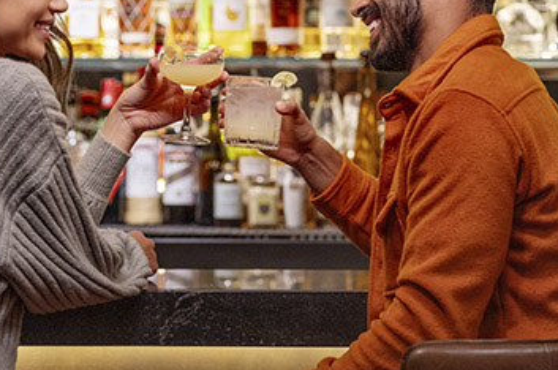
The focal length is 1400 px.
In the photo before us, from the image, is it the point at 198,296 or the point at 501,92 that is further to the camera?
the point at 198,296

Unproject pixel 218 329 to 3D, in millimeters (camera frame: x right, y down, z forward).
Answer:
(-84, 200, 1950)

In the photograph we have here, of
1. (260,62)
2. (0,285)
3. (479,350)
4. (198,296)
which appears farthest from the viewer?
(260,62)

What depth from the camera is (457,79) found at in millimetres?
1584

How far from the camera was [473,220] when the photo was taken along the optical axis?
151cm

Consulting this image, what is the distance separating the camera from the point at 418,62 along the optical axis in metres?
1.77

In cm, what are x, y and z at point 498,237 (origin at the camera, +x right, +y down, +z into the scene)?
(23, 6, 153)

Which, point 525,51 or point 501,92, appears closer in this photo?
point 501,92

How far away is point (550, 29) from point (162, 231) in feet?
3.94

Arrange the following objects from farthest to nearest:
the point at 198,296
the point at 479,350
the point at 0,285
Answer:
the point at 198,296 → the point at 0,285 → the point at 479,350

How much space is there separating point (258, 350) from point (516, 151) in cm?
89

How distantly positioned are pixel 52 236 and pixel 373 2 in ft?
1.63

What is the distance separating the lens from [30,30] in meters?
1.82

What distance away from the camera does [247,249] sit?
3.54 metres

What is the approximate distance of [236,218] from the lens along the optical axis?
3.70 metres

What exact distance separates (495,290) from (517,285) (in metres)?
0.03

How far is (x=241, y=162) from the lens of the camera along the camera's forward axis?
12.4ft

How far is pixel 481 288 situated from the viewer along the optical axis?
1526 mm

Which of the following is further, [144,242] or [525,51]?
[525,51]

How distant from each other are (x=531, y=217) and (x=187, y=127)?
71 cm

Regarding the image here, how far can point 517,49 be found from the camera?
3.82 m

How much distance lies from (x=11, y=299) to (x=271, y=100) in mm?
549

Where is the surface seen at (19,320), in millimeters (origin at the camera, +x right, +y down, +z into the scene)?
(-319, 167, 1715)
